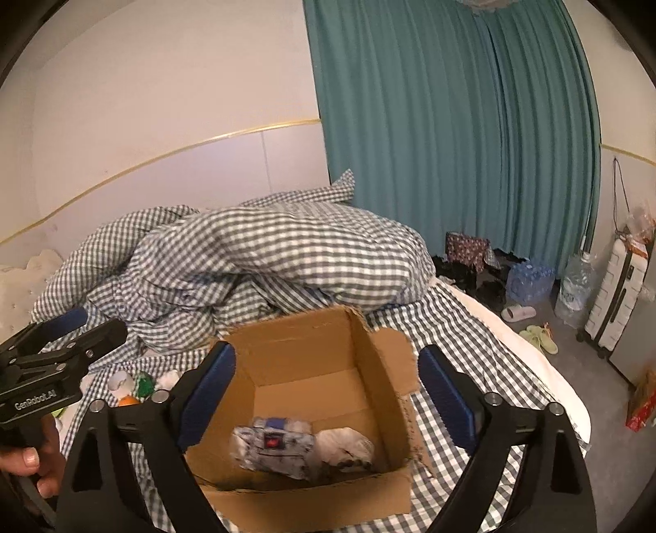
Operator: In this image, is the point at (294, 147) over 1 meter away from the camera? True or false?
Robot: true
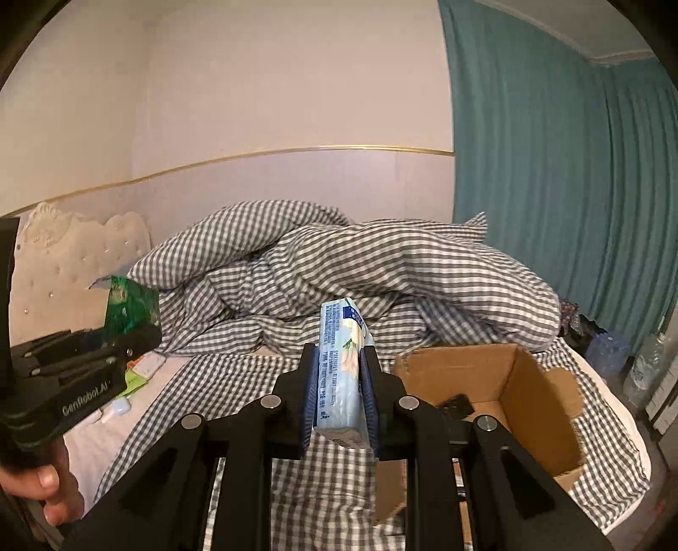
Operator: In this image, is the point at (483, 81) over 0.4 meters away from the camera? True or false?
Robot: true
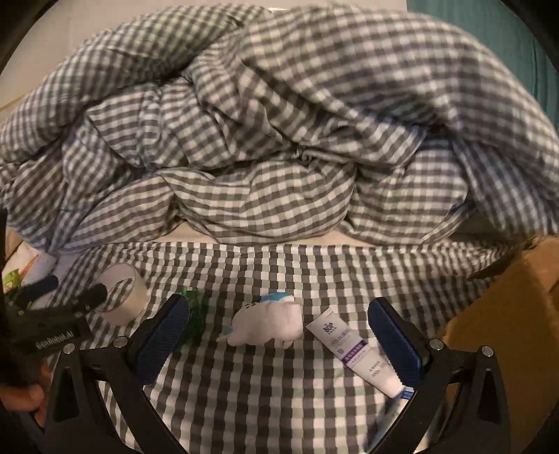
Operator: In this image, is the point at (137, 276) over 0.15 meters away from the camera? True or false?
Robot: true
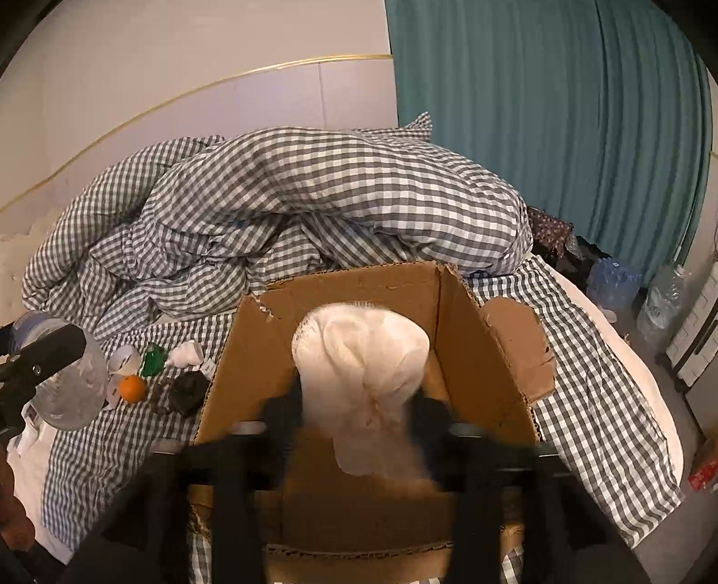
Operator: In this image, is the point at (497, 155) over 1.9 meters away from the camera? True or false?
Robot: false
